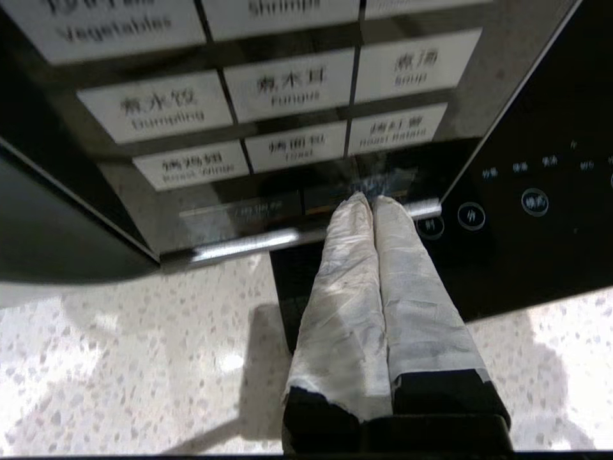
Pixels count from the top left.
Query: Looking at this photo, what's the depth of the spot at pixel [173, 262] (centimeters)?
Result: 14.9
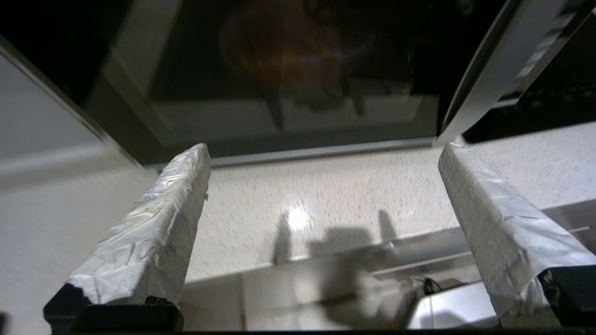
Query: Looking at this photo, what's the depth of the spot at pixel [460, 238] (centimeters)?
Result: 34.5
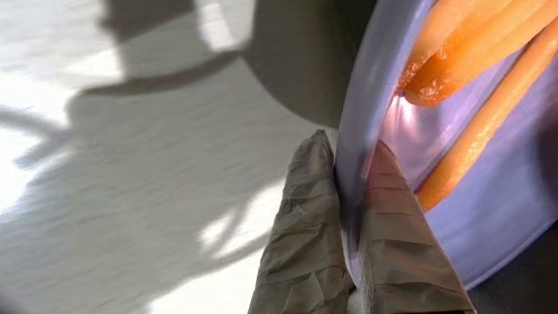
Query: Looking at this photo, what's the depth of the spot at pixel [43, 214] (centimeters)?
Result: 17.3
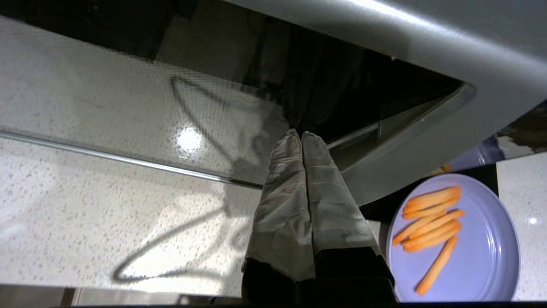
Query: Looking at this photo, what's the depth of the spot at pixel [483, 217] (centimeters)?
Result: 38.0
